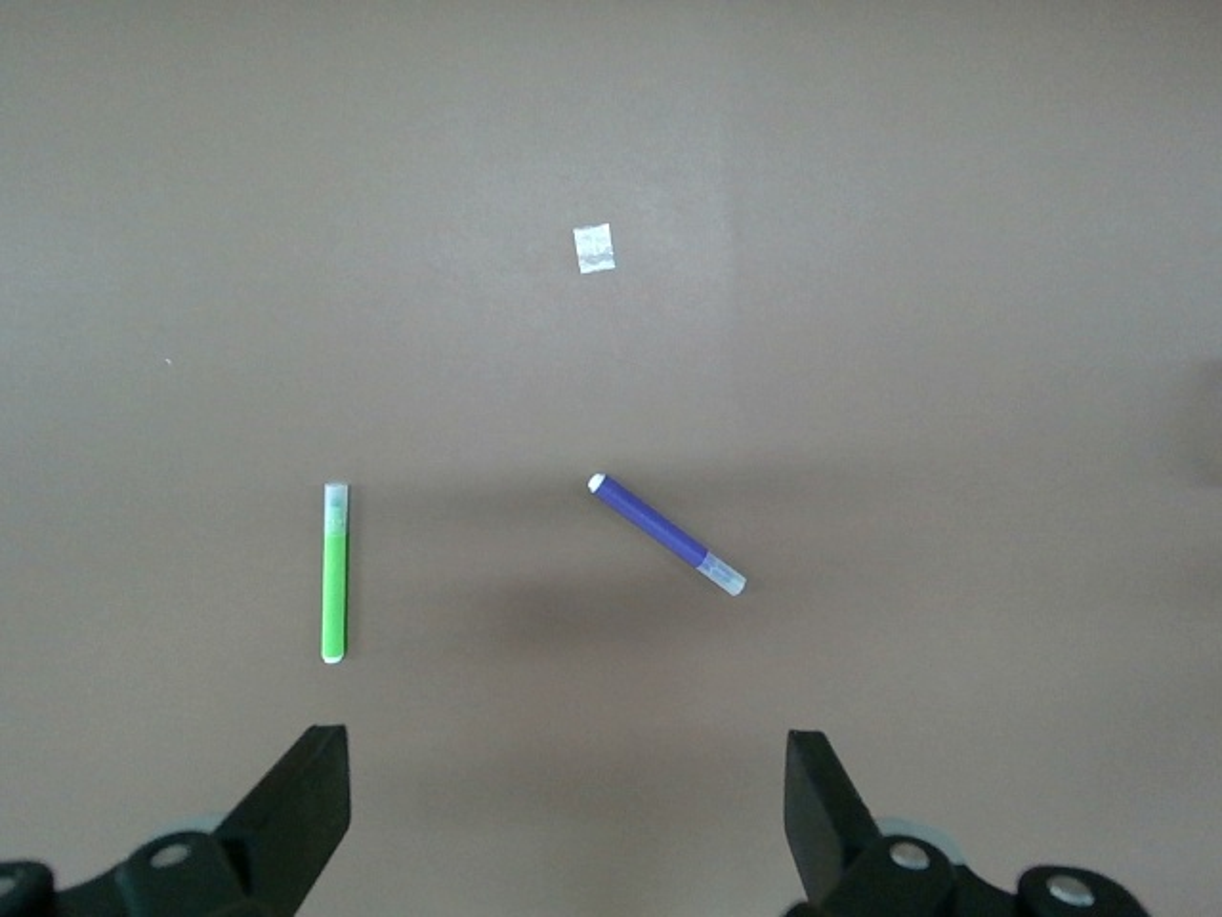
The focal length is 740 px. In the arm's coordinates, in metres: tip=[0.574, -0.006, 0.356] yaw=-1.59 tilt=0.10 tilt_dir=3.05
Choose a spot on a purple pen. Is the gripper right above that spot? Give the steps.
Purple pen: at (604, 486)
Going straight down, the gripper lands at: (605, 457)
Gap right in the image ≈ -0.002 m
Gap up in the image ≈ -0.019 m
Image right, in the arm's axes = (cos(yaw), sin(yaw)) = (cos(-1.59), sin(-1.59)) = (-0.019, -1.000)
Image up, in the arm's axes = (-sin(yaw), cos(yaw)) = (1.000, -0.019)
Move = gap right × image right + gap up × image up = -0.002 × (-0.019, -1.000) + (-0.019) × (1.000, -0.019) = (-0.019, 0.002) m
Goal = tip + move = (0.574, -0.006) + (-0.019, 0.002) = (0.555, -0.004) m
Length of the move = √((-0.019)² + 0.002²) = 0.019 m
Lined up (within 0.02 m)? 0.019 < 0.02, so yes
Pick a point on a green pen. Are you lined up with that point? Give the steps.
Green pen: at (333, 491)
Going straight down, the gripper lands at: (605, 457)
Gap right in the image ≈ -0.193 m
Gap up in the image ≈ -0.020 m
Image right, in the arm's axes = (cos(yaw), sin(yaw)) = (cos(-1.59), sin(-1.59)) = (-0.019, -1.000)
Image up, in the arm's axes = (-sin(yaw), cos(yaw)) = (1.000, -0.019)
Move = gap right × image right + gap up × image up = -0.193 × (-0.019, -1.000) + (-0.020) × (1.000, -0.019) = (-0.016, 0.193) m
Goal = tip + move = (0.574, -0.006) + (-0.016, 0.193) = (0.558, 0.187) m
Length of the move = √((-0.016)² + 0.193²) = 0.194 m
Lined up (within 0.02 m)? 0.194 ≥ 0.02, so no
